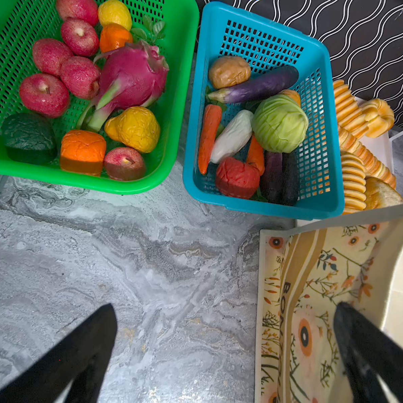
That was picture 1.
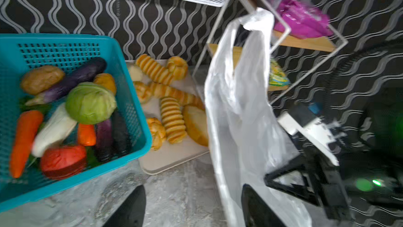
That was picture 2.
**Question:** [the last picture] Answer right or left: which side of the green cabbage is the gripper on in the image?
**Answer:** right

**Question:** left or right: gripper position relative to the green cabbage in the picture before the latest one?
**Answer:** left

